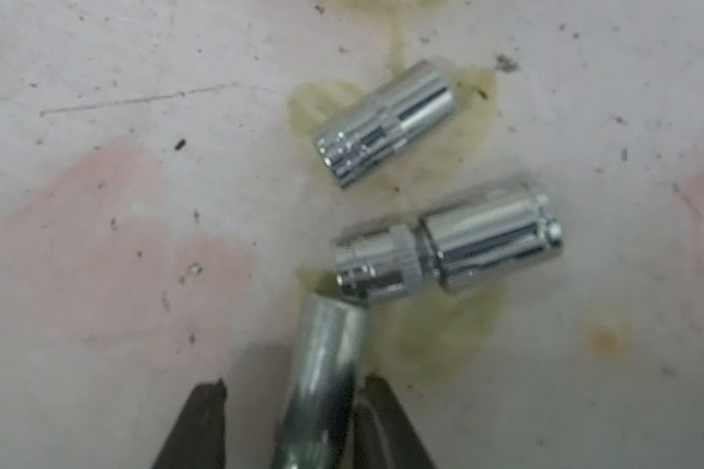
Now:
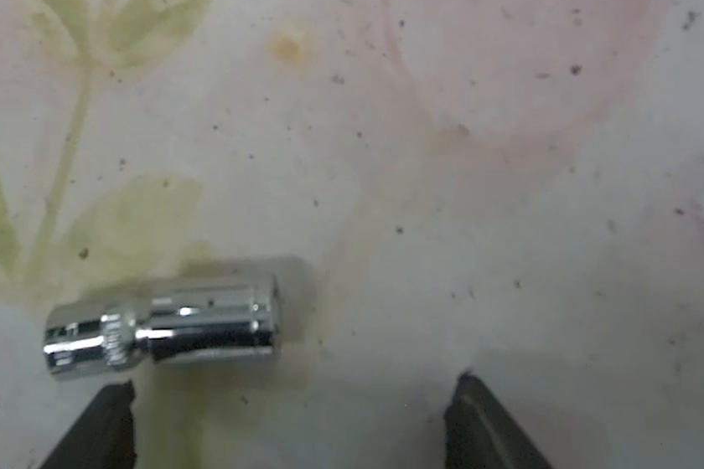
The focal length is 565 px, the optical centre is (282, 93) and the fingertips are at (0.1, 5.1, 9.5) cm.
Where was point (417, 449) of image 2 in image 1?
out of view
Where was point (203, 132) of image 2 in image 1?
[528, 450]
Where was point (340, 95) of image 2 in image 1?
[675, 390]
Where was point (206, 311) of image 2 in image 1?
out of view
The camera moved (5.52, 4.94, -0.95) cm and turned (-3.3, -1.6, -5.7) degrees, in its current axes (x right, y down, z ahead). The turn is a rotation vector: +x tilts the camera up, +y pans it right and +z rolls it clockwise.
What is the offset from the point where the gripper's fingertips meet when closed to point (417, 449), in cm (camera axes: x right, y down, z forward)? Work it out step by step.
Same point in image 1: out of view, so can't triangulate
Depth by eye ~ 9.8 cm
Right of the camera ~ 2.4 cm
Down from the camera ~ 5.8 cm
Offset = (right, down, depth) - fingertips = (2.4, 5.8, 9.8) - (0.1, 5.1, 9.5) = (2.3, 0.7, 0.3) cm
Between the fingers? maybe
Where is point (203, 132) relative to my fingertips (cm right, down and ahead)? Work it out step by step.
Same point in image 1: (528, 450)
Lens distortion: small
With the camera's turn undone = (528, 450) rotated by (3.3, 1.6, 5.7) degrees = (504, 432)
Parallax in x = 504 - 203 = 301 px
Pixels from centre = 504 - 282 = 222 px
Depth = (focal length * move right - pixels from centre * move ahead) / parallax = (565 * 5.52 - 222 * (-0.95)) / 301 = (3118.8 - (-210.9)) / 301 = 3329.7 / 301 = 11.1 cm
Right of the camera = (x - centre x) * depth / focal length = (203 - 282) * 11.1 / 565 = -1.6 cm
Down from the camera = (y - centre y) * depth / focal length = (132 - 93) * 11.1 / 565 = 0.8 cm
Offset = (right, down, depth) - fingertips = (-1.6, 0.8, 11.1) - (0.1, 5.1, 9.5) = (-1.7, -4.3, 1.6) cm
Between the fingers? no
